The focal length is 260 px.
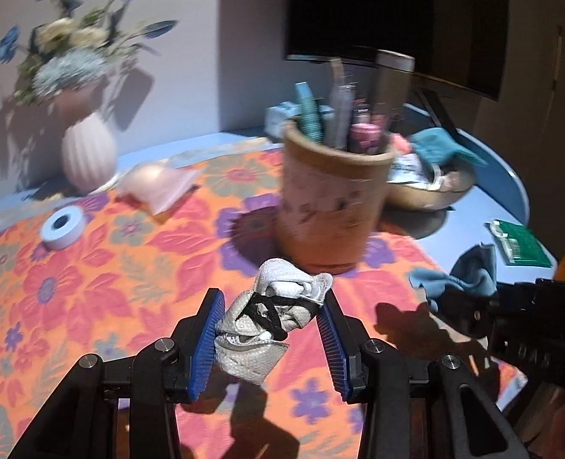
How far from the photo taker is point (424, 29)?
0.413 m

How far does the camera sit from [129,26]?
0.282 m

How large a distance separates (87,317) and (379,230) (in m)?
0.323

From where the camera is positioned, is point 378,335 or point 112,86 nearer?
point 378,335

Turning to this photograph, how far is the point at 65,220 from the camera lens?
254 millimetres

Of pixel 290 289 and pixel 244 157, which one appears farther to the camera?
pixel 244 157

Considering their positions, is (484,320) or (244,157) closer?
(484,320)

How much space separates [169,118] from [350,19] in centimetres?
39.4

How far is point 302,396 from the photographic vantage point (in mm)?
160

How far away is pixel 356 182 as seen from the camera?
179 mm

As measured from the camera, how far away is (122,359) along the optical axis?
0.224ft

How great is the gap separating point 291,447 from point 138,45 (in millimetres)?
544

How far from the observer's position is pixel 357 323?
0.303 ft

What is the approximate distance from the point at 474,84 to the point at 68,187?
1.111 m

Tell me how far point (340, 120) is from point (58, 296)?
1.013 ft

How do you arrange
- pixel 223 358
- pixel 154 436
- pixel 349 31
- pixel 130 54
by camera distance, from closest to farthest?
1. pixel 154 436
2. pixel 223 358
3. pixel 130 54
4. pixel 349 31

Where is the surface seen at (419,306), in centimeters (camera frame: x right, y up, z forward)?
(13.0, -7.2, 21.8)

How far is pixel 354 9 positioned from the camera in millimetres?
341

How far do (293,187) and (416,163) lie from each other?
212 millimetres

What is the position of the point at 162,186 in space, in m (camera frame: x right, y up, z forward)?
(-0.148, 0.053, 0.300)

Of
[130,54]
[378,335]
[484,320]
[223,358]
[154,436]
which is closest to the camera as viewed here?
[154,436]

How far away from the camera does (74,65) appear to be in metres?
0.201

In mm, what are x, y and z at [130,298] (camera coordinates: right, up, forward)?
(-139, -64, 208)
